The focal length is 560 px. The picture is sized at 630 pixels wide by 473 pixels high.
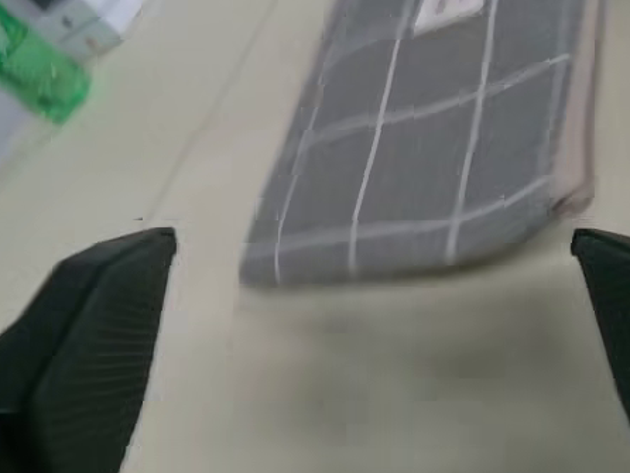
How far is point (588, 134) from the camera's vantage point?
141mm

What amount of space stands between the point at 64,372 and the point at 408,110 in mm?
148

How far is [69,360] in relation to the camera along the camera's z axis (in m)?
0.063

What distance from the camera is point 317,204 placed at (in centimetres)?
19.2

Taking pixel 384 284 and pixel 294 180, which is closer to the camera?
pixel 384 284

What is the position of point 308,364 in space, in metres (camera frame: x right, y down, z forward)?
(-0.002, 0.037, 0.165)

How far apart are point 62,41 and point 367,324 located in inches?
20.35

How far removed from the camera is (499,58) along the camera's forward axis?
0.172 meters

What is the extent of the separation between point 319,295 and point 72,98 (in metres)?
0.396

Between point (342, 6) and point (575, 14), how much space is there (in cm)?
12.7

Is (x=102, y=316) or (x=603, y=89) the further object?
(x=603, y=89)

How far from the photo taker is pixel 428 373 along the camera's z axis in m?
0.136

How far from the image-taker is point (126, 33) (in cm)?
52.0

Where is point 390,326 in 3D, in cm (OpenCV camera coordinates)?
(2.1, 2.4, 15.3)

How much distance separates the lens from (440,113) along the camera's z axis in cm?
17.5

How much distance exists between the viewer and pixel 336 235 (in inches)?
6.99

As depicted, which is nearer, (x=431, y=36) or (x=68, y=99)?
(x=431, y=36)
